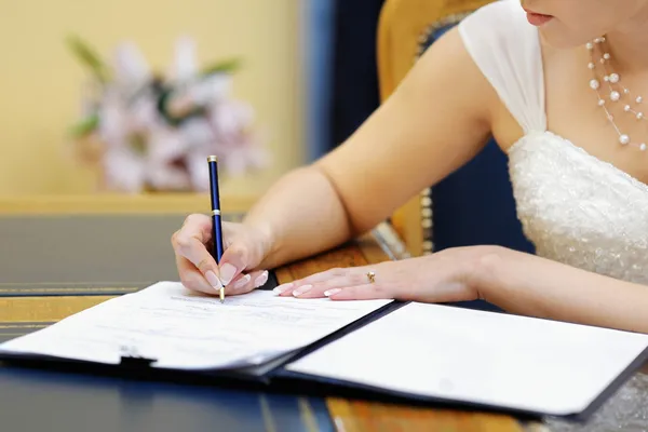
distance from camera to the pearl necklace? Round it. Say it as you would aloud.
Answer: One hundred forty-nine centimetres.
Can you estimate how wide the flower arrangement actually is? Round it. Say it as you would aloud.
Answer: Thirty-one centimetres.
How long do you think the blue pen is? Round it. Say it as you would aloud.
Answer: Fourteen centimetres.
Which is the far one, the flower arrangement or the blue pen?
Answer: The flower arrangement.
